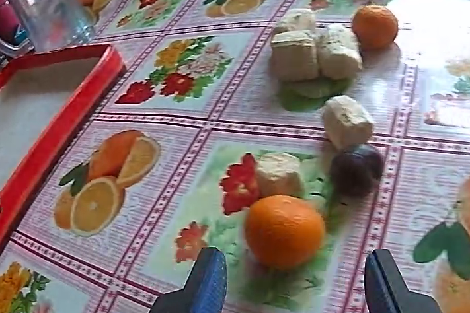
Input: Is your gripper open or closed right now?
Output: My gripper is open, with a gap between its two fingers.
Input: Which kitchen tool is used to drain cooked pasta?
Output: A colander
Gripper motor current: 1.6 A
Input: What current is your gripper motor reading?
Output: My gripper motor current reads 1.6 A.
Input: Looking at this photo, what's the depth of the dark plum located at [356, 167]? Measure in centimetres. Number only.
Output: 19.3
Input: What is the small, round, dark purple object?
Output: It looks like a plum.
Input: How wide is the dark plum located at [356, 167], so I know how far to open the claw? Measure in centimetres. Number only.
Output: 2.7
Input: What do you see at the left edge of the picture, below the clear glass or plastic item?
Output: It is a white, tray-like object with a raised red rim.
